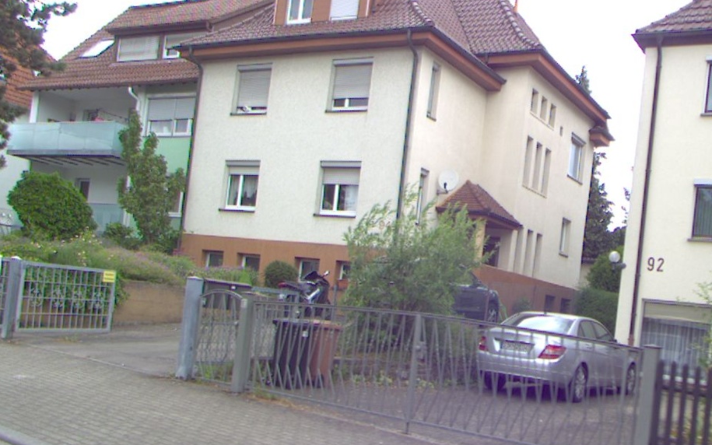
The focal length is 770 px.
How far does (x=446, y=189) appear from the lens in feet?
71.8

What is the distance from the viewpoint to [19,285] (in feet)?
43.1

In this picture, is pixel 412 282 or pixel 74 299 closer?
pixel 412 282

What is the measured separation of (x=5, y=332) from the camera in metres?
13.1

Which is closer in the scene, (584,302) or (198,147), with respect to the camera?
(584,302)

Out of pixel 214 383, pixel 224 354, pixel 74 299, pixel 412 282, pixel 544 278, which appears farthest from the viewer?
pixel 544 278

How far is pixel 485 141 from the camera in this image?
79.3 ft

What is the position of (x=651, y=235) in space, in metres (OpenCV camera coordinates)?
(6.72, 0.24, 16.78)

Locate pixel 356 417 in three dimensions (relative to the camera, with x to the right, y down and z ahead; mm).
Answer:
(7, 2177, 8900)

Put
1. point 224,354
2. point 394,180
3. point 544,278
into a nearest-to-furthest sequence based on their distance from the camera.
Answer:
1. point 224,354
2. point 394,180
3. point 544,278

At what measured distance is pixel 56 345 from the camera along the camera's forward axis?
12963 millimetres

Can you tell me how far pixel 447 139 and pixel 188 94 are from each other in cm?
1023

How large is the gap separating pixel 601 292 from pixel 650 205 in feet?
18.5

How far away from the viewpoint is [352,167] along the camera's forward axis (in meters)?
22.3

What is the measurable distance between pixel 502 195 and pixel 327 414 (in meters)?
15.7

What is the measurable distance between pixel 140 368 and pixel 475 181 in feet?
48.8

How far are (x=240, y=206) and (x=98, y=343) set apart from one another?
11556 mm

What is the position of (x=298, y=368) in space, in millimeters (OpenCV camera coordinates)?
(-657, 1640, 9082)

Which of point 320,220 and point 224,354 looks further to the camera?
point 320,220

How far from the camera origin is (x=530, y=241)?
24.4m

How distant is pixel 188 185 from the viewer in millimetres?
25892

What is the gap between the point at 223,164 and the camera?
2520 centimetres

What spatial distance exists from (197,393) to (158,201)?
1637 centimetres
